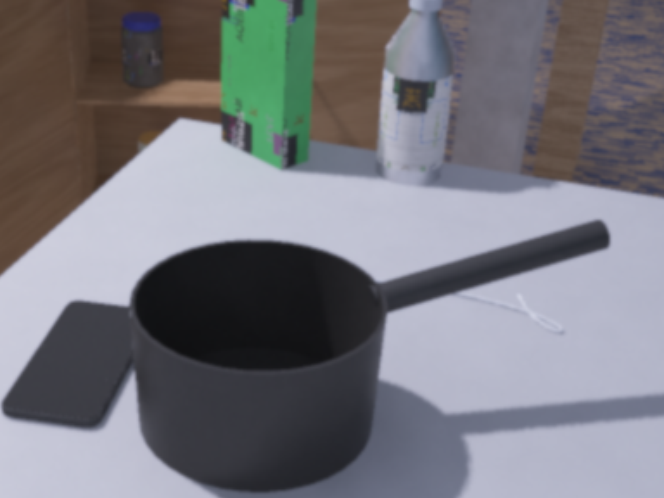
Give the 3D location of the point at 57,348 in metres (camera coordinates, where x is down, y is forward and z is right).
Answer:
(0.074, 0.813, -0.205)

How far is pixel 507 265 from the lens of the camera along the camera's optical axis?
2.507 feet

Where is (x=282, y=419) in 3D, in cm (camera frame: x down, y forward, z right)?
(10.4, 67.1, -3.0)

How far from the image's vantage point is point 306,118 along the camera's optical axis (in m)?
1.129

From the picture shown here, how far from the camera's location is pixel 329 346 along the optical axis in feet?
2.676

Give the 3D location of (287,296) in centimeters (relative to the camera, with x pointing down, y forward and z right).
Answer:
(3.5, 81.5, -3.3)

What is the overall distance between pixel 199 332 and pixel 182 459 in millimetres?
136

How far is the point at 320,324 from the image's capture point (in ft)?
2.669

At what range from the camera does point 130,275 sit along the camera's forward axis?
93.0 centimetres

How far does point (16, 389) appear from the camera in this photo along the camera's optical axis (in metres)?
0.765

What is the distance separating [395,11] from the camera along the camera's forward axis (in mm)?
1857

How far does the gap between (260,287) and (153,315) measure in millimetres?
89

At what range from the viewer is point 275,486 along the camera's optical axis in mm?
698

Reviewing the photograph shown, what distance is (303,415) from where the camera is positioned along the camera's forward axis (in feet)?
2.213

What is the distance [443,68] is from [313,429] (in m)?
0.489

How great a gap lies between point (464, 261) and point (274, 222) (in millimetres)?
306
